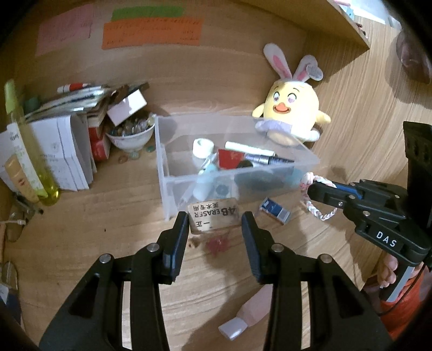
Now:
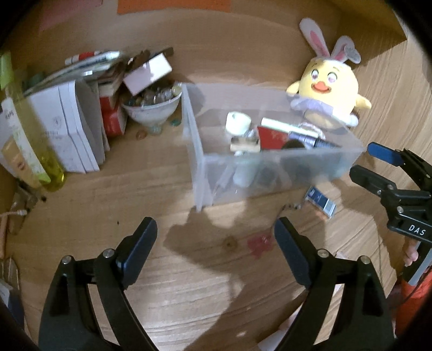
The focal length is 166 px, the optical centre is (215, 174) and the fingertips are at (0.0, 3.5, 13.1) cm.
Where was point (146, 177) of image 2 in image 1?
[126, 194]
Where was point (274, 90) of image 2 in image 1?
[238, 115]
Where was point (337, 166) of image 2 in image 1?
[290, 178]
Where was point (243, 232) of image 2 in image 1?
[203, 236]
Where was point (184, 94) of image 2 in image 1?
[155, 127]
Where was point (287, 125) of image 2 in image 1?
[246, 146]
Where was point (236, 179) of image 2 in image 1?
[196, 194]
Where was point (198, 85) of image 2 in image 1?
[169, 116]
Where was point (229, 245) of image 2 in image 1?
[190, 246]
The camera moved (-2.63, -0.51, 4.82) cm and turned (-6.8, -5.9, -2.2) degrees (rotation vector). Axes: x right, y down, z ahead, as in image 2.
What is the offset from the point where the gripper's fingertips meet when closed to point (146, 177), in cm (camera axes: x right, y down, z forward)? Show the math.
Match in image 1: (126, 194)
Lens distortion: too large to triangulate
Depth ~ 19.8 cm
Right of the camera ~ -8.8 cm
Down from the camera ~ 0.3 cm
From the fingertips = (right, down, depth) - fingertips = (-8.8, 0.3, 19.8) - (0.0, 3.5, 13.1) = (-8.8, -3.2, 6.7) cm
Would the fingertips close on that exact spot? no
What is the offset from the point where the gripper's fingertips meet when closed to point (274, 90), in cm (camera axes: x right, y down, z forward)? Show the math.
Match in image 1: (238, 115)
Lens distortion: too large to triangulate
Depth ~ 24.9 cm
Right of the camera ~ 10.2 cm
Down from the camera ~ -14.6 cm
From the fingertips = (right, down, depth) - fingertips = (10.2, -14.6, 24.9) - (0.0, 3.5, 13.1) = (10.2, -18.1, 11.8) cm
Would the fingertips close on that exact spot? no
